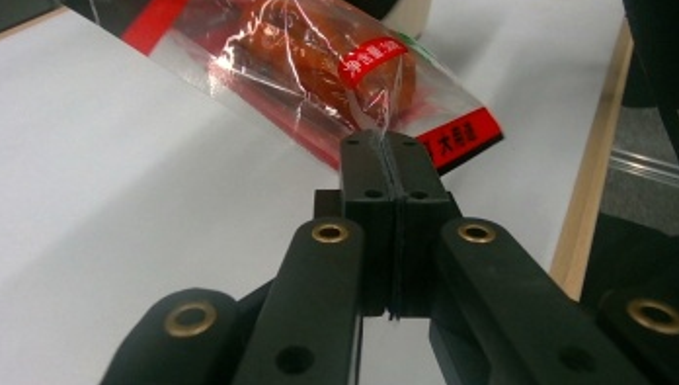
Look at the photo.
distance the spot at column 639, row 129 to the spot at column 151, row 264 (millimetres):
1537
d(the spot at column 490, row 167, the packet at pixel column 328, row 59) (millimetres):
146
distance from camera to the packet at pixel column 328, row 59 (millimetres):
126
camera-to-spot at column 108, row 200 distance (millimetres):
242
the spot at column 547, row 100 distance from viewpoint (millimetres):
279
